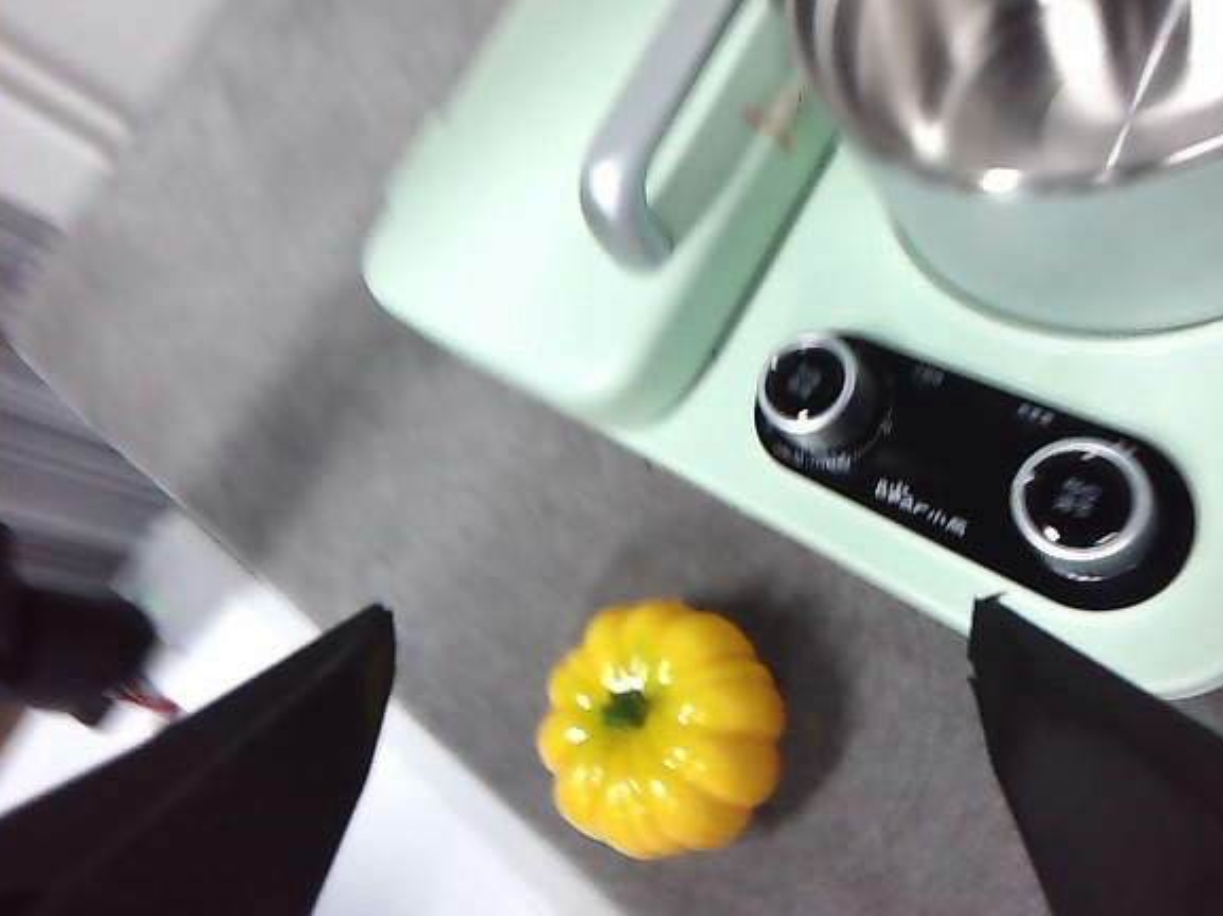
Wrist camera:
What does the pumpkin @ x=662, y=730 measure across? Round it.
From the image, the width of the pumpkin @ x=662, y=730 is estimated at 8 centimetres.
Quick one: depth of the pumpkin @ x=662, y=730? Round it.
From the viewpoint of this photo, the pumpkin @ x=662, y=730 is 30 centimetres away.
